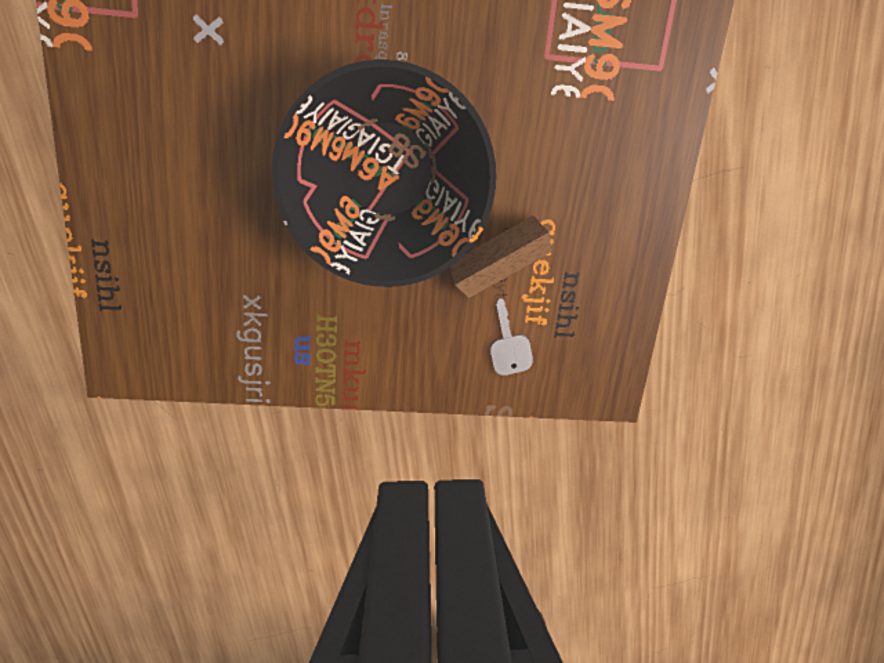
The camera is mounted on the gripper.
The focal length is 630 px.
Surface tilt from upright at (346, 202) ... 36 deg
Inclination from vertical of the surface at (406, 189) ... 90 deg
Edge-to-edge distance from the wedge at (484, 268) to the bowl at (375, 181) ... 1.0 cm
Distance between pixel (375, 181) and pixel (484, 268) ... 8.4 cm
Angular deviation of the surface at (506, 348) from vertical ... 90 deg
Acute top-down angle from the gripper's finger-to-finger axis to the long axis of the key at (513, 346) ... 78 deg
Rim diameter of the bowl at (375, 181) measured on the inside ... 10.9 cm
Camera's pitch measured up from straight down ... 22 deg
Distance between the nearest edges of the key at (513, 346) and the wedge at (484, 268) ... 1.0 cm
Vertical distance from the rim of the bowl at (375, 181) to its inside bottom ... 4.1 cm
